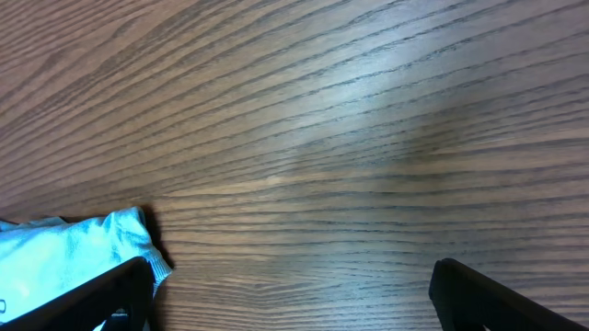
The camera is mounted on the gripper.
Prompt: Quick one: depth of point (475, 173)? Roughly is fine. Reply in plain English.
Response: Point (475, 173) sits 6 in from the camera.

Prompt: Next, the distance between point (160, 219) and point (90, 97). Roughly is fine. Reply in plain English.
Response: The vector from point (160, 219) to point (90, 97) has a length of 4 in.

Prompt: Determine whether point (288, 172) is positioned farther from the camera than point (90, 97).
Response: No

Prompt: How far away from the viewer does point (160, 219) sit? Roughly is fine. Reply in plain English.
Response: The camera sees point (160, 219) at a depth of 9 in.

